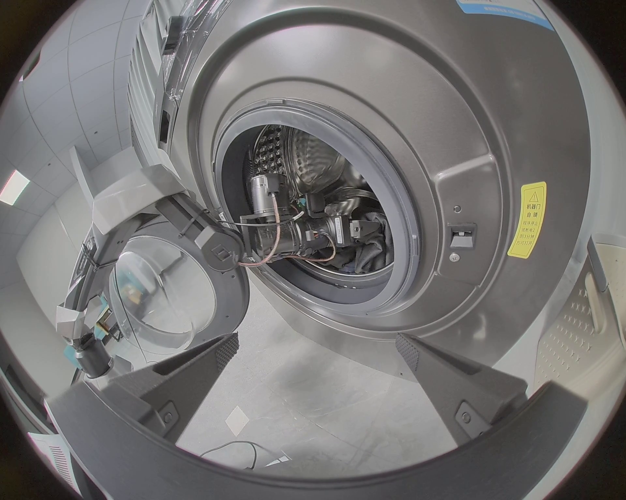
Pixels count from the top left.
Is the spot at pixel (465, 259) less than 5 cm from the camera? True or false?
False

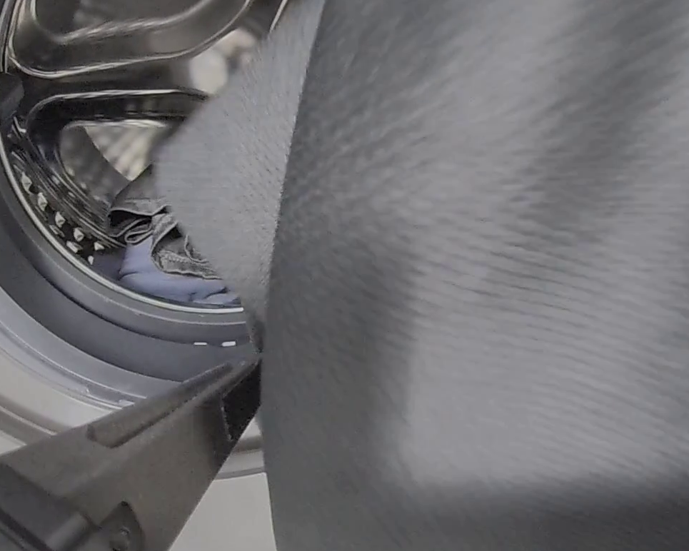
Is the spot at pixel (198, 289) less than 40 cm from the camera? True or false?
True

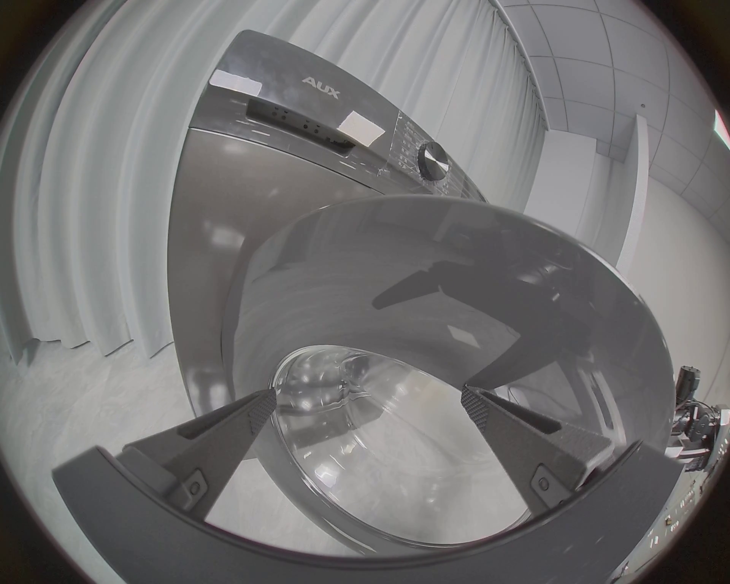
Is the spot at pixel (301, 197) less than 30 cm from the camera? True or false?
True

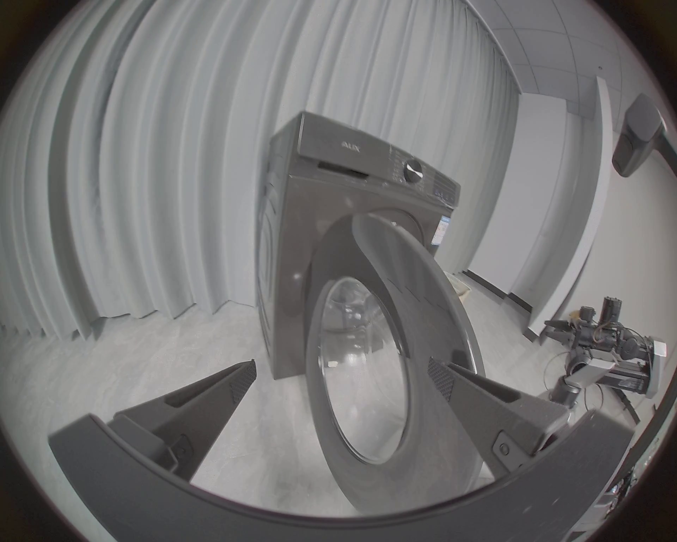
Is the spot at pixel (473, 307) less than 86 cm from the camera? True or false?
False

